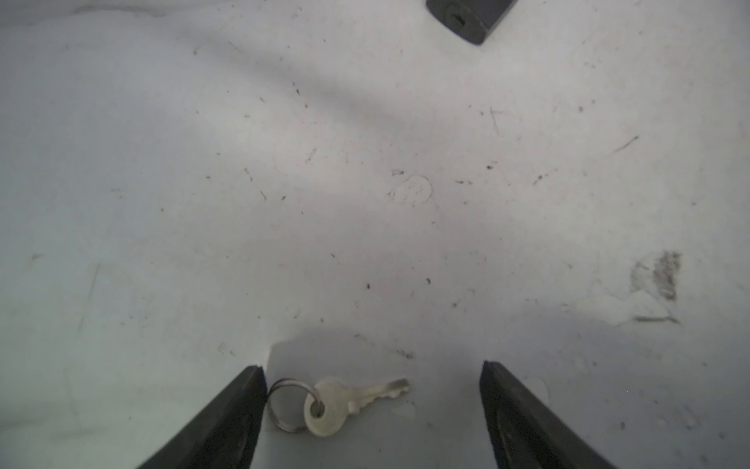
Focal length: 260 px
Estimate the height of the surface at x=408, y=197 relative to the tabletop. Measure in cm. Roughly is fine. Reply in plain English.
Its height is 0 centimeters.
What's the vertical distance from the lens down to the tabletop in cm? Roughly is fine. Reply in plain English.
It's 11 centimeters up.
